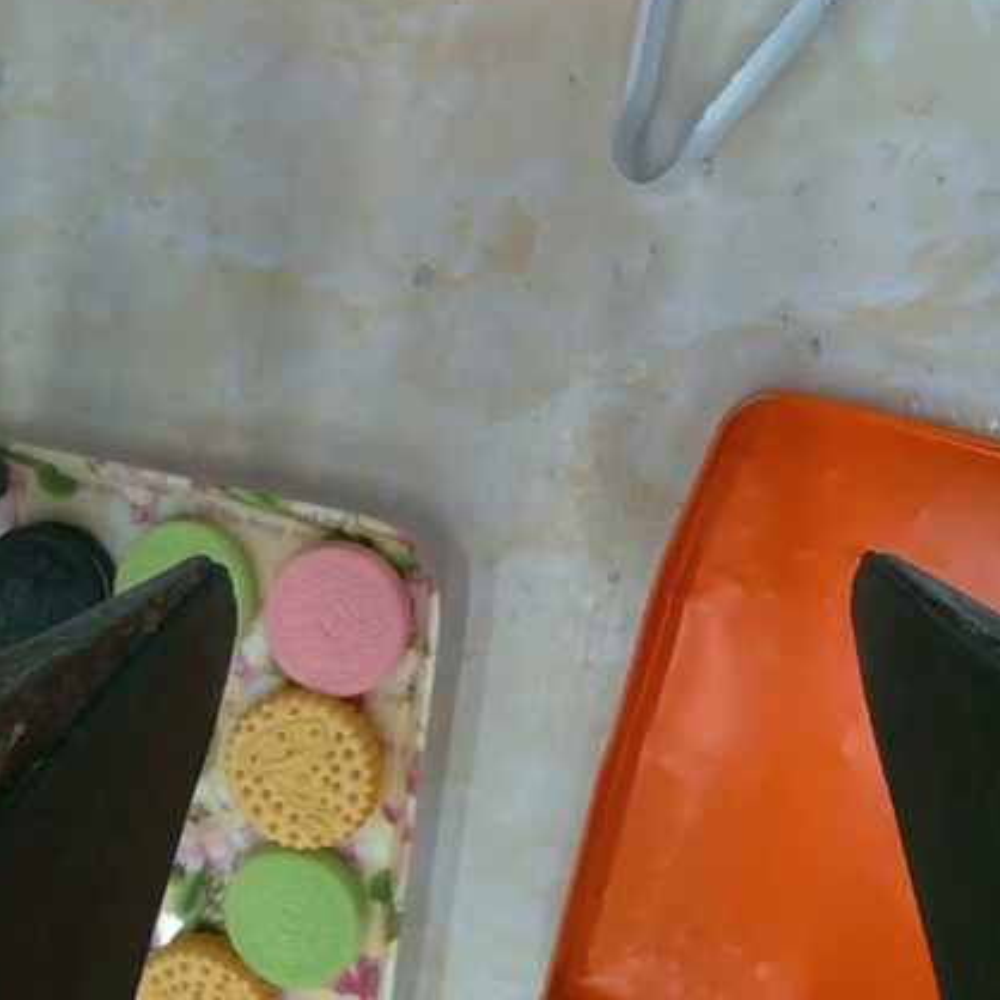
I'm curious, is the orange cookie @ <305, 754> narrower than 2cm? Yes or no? no
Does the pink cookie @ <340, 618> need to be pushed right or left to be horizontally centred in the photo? right
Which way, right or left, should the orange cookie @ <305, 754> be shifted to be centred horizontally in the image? right
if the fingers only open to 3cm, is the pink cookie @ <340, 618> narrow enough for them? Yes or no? no
